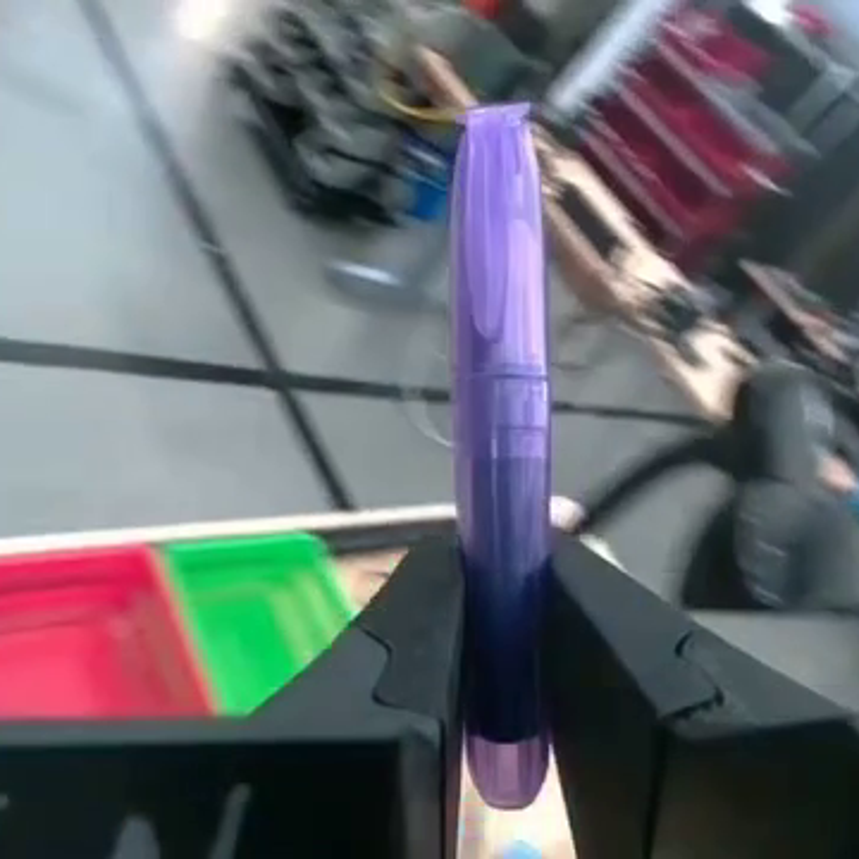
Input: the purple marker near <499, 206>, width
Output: about 11 millimetres
